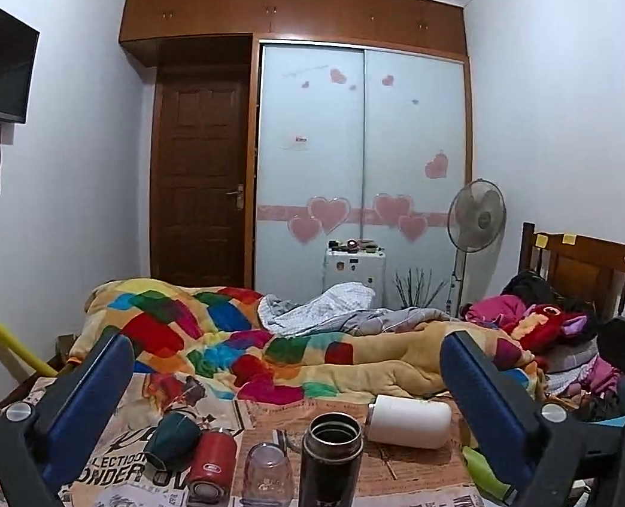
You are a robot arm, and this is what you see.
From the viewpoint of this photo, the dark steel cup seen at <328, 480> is 31.5cm away.
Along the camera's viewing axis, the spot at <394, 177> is 238.4cm out.
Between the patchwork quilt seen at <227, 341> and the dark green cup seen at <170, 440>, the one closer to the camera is the dark green cup.
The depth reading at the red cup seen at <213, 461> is 43.9cm.
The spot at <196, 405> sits 71.4cm from the camera.
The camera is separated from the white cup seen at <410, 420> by 53.0cm.
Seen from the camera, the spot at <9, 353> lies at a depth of 115.1cm.
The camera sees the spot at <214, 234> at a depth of 293.0cm.
